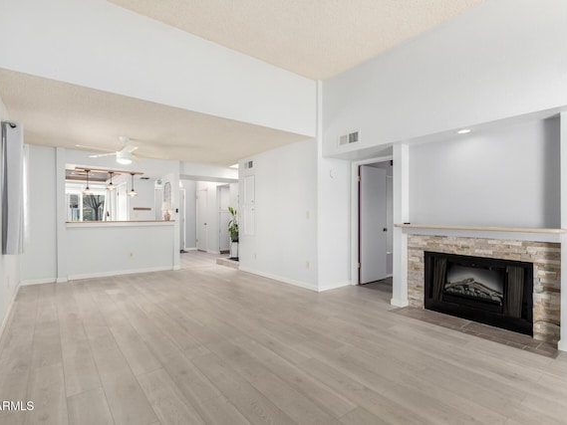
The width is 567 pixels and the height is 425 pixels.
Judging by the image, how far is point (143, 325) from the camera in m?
3.42

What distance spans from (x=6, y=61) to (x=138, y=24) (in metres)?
1.30

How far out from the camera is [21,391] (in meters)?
2.17

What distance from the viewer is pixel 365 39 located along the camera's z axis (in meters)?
3.83

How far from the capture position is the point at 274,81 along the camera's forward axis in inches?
181

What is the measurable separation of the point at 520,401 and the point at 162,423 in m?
2.30

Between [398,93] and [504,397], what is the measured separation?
134 inches

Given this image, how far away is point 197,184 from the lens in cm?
1106

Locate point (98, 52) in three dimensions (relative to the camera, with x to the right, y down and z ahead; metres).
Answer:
(-1.90, -1.65, 3.16)

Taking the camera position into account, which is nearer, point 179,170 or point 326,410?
point 326,410

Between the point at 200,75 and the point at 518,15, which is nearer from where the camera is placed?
the point at 518,15

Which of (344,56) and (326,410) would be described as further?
(344,56)

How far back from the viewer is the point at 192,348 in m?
2.84

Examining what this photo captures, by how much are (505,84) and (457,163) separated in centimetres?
102

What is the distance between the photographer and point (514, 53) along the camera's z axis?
303 cm

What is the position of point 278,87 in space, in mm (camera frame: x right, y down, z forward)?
(-74, -1890, 4652)

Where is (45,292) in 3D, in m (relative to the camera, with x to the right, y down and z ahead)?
(-3.81, 1.27, 4.93)

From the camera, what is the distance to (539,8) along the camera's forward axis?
9.42 ft

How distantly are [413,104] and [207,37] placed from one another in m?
2.67

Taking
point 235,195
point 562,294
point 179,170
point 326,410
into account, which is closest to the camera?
point 326,410

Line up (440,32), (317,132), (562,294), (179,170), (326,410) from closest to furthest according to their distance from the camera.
(326,410), (562,294), (440,32), (317,132), (179,170)

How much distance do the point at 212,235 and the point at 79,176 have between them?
483 centimetres

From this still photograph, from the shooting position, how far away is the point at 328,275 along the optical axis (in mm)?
5183
